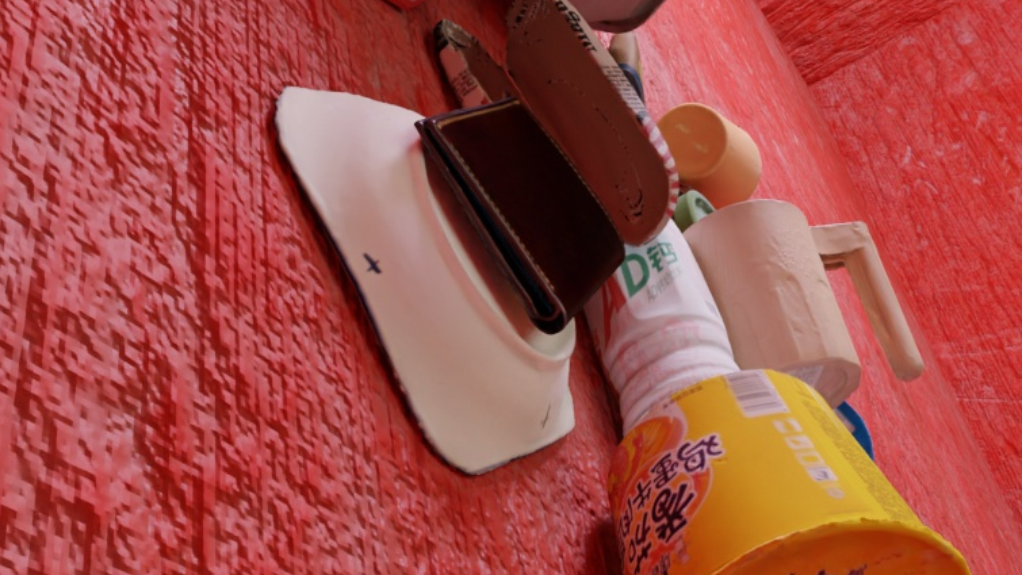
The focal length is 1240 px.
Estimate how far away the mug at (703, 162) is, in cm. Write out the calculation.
Edge pixels: (659, 118), (757, 187)
True size ≈ 9.5 cm
Size in the image = √((757 - 659)² + (187 - 118)²) = 120 px
Depth = focal length × true size / size in the image = 1240 × 9.5 / 120 = 98.2 cm
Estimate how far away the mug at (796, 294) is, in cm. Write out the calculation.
Edge pixels: (750, 200), (836, 405)
True size ≈ 12.5 cm
Size in the image = √((836 - 750)² + (405 - 200)²) = 222 px
Depth = focal length × true size / size in the image = 1240 × 12.5 / 222 = 69.8 cm
